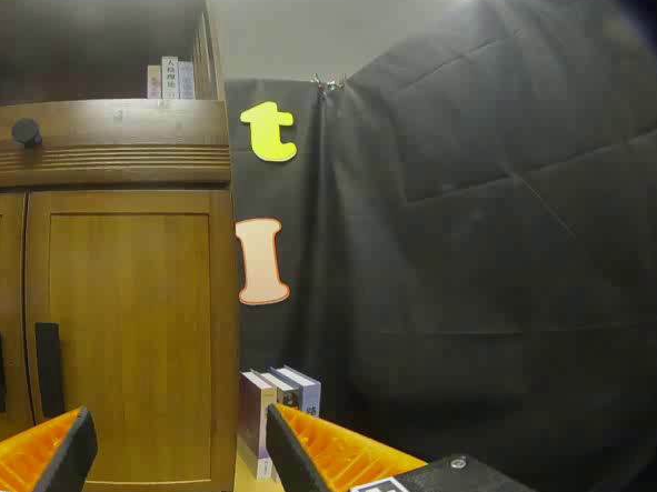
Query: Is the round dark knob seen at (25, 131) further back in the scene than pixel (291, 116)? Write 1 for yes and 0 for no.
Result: 0
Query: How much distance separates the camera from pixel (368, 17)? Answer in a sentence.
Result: It's 142.0 centimetres away.
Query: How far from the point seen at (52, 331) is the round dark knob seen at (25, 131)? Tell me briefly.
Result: Straight line: 29.4 centimetres.
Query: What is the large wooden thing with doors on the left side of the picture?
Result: A wooden cabinet.
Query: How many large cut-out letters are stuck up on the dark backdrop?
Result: Two.
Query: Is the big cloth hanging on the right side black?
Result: Yes, it is.
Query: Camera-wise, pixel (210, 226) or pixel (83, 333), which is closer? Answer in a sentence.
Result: Pixel (83, 333) is the nearer one.
